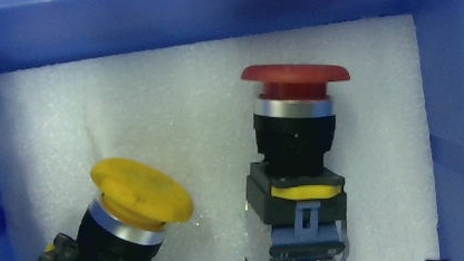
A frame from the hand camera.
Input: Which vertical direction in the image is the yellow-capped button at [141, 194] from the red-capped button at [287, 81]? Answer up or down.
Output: Down.
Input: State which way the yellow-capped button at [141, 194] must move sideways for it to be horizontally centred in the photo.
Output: Right.
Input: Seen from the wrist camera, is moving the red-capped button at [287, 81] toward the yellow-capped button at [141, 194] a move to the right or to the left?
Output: Left.
